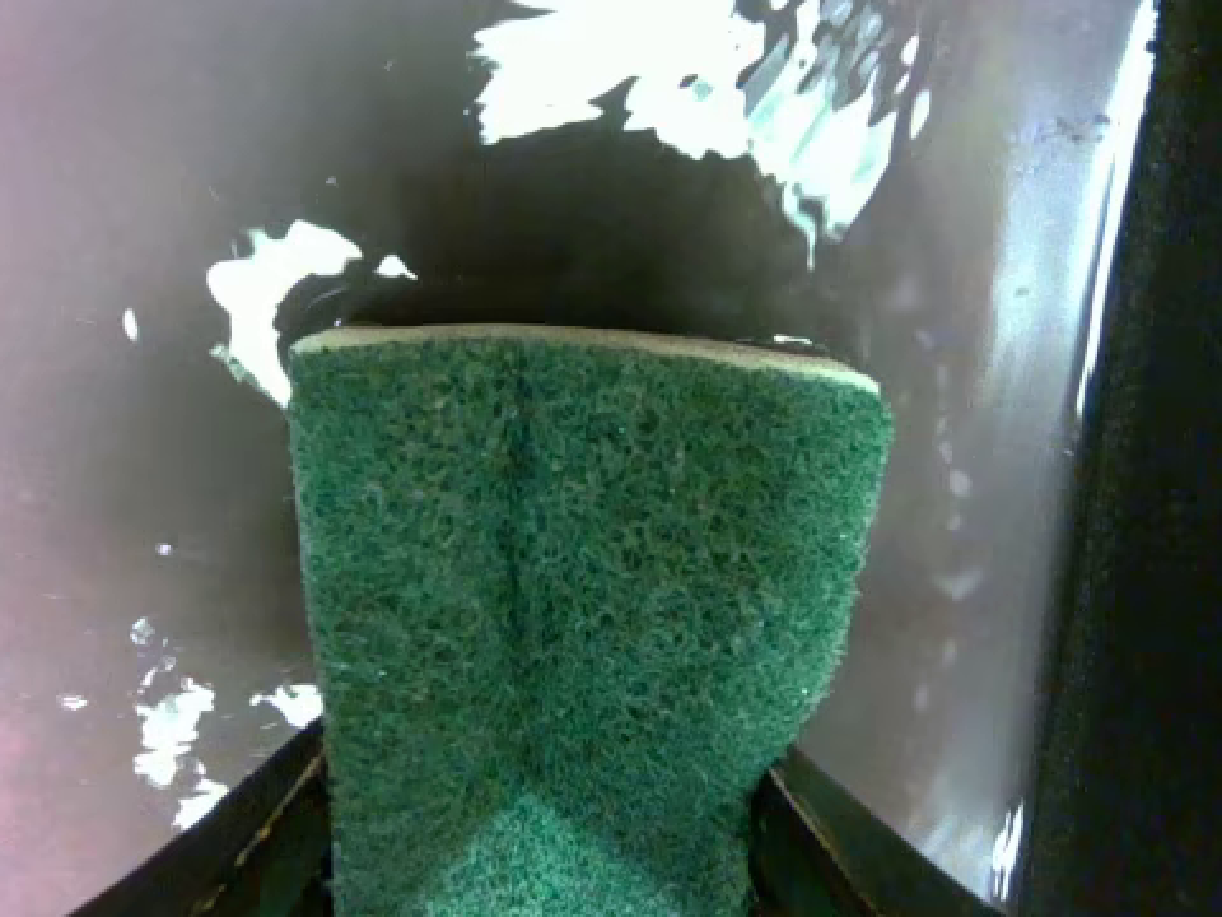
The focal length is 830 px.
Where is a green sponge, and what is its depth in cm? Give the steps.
Location: (586, 495)
Endpoints: (312, 619), (847, 623)
Span in the image = sqrt((847 - 312)**2 + (623 - 619)**2) = 535 px
Real span ~ 4.8 cm
Depth = focal length * real span / span in the image = 830 * 4.8 / 535 = 7.4 cm
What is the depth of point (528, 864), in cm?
8.1
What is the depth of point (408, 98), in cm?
9.2
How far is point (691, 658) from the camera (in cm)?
7.5
